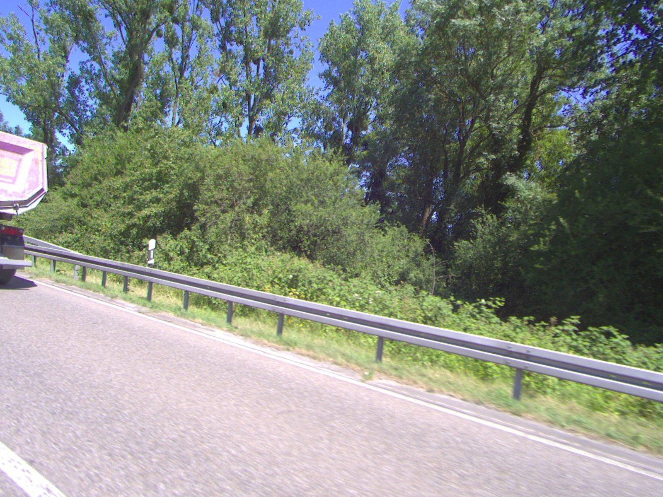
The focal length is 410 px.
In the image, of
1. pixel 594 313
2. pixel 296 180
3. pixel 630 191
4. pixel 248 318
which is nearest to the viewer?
pixel 248 318

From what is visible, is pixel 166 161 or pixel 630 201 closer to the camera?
pixel 630 201

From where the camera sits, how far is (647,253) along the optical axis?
11990mm

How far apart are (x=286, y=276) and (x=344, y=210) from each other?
454cm

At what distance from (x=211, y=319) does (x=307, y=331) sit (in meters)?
2.06

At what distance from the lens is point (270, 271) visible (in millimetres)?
11208

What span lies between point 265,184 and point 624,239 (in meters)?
12.1

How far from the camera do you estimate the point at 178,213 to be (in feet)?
48.3

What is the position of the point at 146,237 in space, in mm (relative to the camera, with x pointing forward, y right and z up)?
(15437, -6938, 388)

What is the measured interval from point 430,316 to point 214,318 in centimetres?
469

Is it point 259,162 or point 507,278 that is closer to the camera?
point 259,162

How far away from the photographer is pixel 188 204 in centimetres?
1444

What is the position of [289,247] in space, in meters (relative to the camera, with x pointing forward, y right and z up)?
(17.34, -1.79, 0.06)

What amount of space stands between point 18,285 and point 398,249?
1343 centimetres

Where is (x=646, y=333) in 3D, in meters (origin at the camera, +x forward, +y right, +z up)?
(10.60, 8.25, -2.14)

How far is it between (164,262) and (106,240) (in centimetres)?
482

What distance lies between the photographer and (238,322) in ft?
28.8

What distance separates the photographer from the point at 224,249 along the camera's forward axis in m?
13.1

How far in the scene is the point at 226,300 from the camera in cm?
808

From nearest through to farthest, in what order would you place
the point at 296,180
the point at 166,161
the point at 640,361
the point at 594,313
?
1. the point at 640,361
2. the point at 594,313
3. the point at 166,161
4. the point at 296,180

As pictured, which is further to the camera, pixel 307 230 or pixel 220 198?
pixel 220 198

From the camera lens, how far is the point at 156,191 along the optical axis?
15.3m

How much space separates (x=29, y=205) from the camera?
24.7 ft
